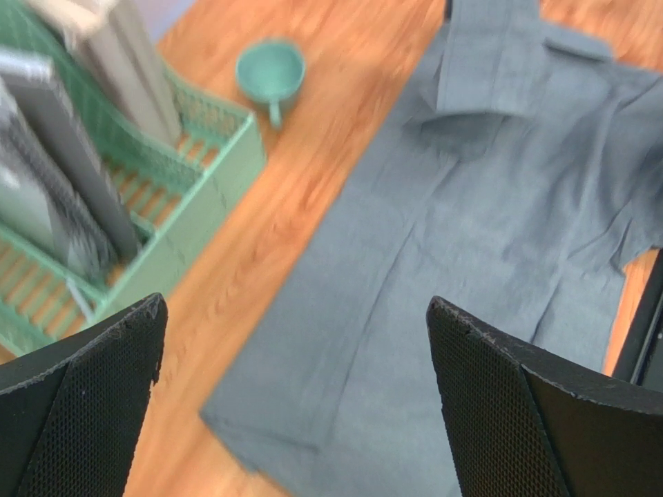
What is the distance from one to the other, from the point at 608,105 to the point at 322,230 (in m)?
0.36

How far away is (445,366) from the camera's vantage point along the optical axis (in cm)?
13.5

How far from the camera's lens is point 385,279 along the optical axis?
1.616 ft

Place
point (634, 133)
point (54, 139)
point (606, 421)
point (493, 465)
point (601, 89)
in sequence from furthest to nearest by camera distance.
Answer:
point (601, 89)
point (634, 133)
point (54, 139)
point (493, 465)
point (606, 421)

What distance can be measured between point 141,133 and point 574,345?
0.51m

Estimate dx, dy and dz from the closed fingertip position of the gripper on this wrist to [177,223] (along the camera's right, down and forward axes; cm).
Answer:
(-14.3, -4.6, 29.2)

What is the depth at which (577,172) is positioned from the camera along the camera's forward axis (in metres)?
0.52

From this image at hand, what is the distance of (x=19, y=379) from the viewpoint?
7.5 cm

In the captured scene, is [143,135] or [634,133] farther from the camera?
[634,133]

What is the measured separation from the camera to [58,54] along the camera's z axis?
1.284ft

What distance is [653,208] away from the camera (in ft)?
1.56

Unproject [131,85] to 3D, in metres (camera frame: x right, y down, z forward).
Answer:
(-0.205, -0.168, 0.445)

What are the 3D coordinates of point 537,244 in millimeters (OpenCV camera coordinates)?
(220, -4, 498)

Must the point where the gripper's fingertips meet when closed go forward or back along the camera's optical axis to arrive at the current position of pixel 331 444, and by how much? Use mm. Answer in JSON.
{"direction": "forward", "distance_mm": 281}

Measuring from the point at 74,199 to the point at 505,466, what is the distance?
389mm

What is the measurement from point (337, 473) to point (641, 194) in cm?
42.3

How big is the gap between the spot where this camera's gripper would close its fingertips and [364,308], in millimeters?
338

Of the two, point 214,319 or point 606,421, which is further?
point 214,319

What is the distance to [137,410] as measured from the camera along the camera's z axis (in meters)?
0.12

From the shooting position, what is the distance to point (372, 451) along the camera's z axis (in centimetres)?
42.7

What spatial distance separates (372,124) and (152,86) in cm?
27.0

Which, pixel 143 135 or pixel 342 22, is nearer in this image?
pixel 143 135

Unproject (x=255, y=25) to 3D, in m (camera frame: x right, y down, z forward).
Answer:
(-0.113, -0.332, 0.660)

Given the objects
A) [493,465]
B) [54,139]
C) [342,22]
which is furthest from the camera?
[342,22]

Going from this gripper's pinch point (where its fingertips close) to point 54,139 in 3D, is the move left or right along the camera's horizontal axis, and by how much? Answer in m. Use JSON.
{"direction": "left", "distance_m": 0.205}

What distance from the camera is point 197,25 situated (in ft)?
2.18

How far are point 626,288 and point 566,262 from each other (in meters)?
0.06
